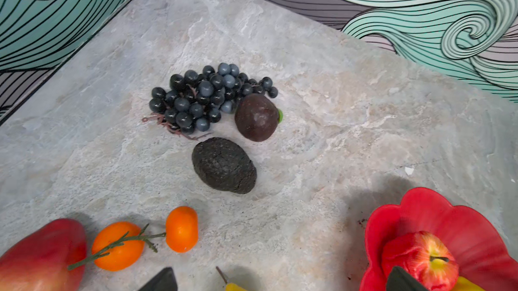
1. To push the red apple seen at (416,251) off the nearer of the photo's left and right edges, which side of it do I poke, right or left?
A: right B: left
B: left
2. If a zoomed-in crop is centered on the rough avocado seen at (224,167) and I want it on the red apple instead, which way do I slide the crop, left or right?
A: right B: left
A: right
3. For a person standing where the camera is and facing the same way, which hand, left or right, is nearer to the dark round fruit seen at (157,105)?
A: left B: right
A: left
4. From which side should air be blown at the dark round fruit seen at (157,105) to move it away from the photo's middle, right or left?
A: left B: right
B: right
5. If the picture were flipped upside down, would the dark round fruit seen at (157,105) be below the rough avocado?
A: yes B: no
A: yes
